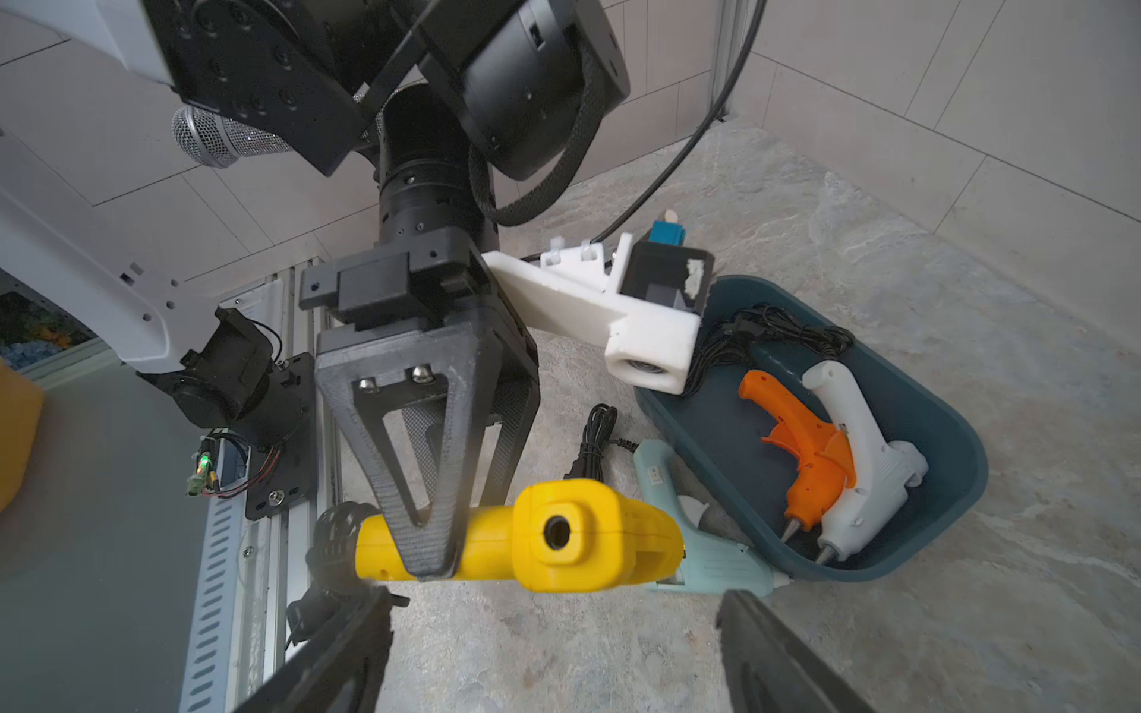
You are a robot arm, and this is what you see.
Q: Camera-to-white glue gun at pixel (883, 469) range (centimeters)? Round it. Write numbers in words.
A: twenty-nine centimetres
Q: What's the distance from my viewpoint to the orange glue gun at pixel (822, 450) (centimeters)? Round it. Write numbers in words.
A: thirty-two centimetres
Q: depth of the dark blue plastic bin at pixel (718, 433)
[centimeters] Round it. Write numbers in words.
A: thirty-eight centimetres
